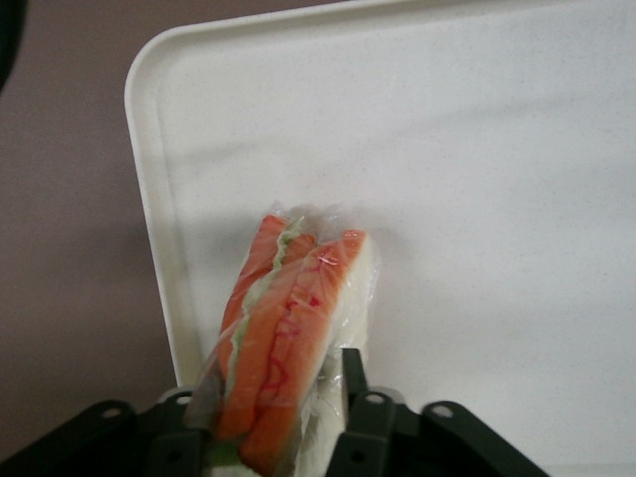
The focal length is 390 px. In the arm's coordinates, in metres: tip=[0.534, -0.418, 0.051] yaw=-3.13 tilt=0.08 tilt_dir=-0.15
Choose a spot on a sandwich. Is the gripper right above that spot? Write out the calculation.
Sandwich: at (288, 328)
Going straight down, the gripper lands at: (292, 367)
Gap right in the image ≈ 0.004 m
Gap up in the image ≈ 0.028 m
Image right, in the arm's axes = (cos(yaw), sin(yaw)) = (cos(-3.13), sin(-3.13)) = (-1.000, -0.012)
Image up, in the arm's axes = (-sin(yaw), cos(yaw)) = (0.012, -1.000)
Move = gap right · image right + gap up · image up = 0.004 · (-1.000, -0.012) + 0.028 · (0.012, -1.000) = (-0.004, -0.028) m
Goal = tip + move = (0.534, -0.418) + (-0.004, -0.028) = (0.530, -0.446) m
Length of the move = √((-0.004)² + (-0.028)²) = 0.028 m
Lined up (within 0.02 m)? 0.028 ≥ 0.02, so no
